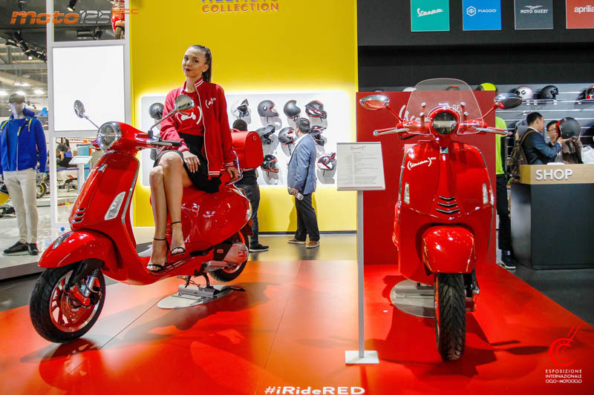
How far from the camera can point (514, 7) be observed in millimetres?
5660

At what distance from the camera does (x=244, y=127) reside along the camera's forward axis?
5.22 m

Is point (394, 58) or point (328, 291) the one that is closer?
point (328, 291)

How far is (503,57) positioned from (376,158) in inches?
206

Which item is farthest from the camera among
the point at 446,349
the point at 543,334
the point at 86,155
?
the point at 86,155

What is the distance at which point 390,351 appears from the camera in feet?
6.89

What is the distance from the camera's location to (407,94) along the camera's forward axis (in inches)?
151

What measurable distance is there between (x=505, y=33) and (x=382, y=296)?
180 inches

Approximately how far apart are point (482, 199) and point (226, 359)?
1.52m

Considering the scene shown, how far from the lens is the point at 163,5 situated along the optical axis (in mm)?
6195

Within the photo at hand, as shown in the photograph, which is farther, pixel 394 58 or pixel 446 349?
pixel 394 58

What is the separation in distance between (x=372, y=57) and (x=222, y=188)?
412 centimetres

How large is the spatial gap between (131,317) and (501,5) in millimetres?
5898

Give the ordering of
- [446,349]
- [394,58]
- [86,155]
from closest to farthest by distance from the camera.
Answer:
[446,349]
[86,155]
[394,58]

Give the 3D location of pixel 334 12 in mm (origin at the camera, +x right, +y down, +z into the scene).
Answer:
(544, -2692, 6090)

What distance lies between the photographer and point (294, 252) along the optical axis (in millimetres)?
4883

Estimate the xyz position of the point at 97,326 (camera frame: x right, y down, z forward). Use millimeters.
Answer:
(-1199, 777, 2525)

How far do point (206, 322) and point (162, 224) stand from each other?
657 mm

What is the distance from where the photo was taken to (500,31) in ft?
18.8

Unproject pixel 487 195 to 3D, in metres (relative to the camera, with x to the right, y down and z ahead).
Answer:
(0.99, -0.01, 2.18)

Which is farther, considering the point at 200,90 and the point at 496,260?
the point at 496,260

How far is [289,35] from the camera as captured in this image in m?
6.15

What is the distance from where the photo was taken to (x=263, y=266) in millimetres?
4070
